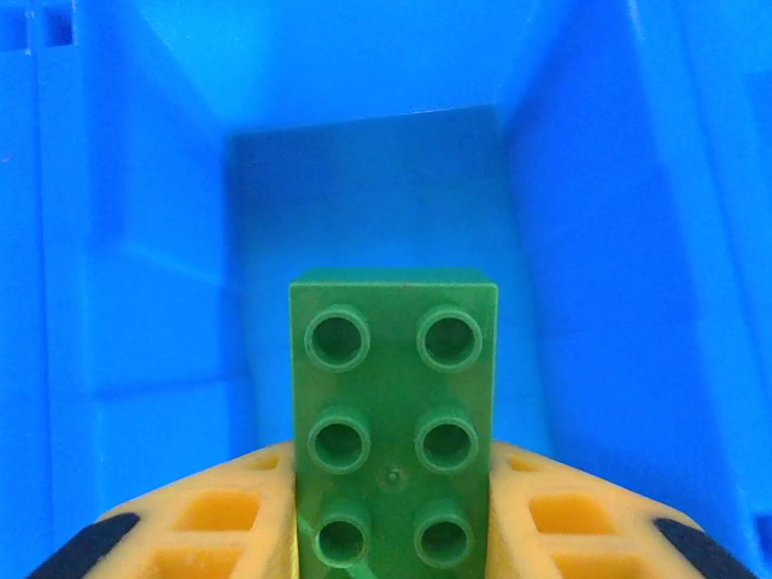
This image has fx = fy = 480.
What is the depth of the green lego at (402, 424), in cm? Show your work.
True size ≈ 3.0 cm
Edge pixels: (296, 424), (491, 424)
Size in pixels = 491 - 296 = 195 px
Depth = focal length * true size / size in pixels = 480 * 3.0 / 195 = 7.4 cm
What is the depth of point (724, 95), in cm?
10.9
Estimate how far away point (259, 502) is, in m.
0.069
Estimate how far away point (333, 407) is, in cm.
7.3
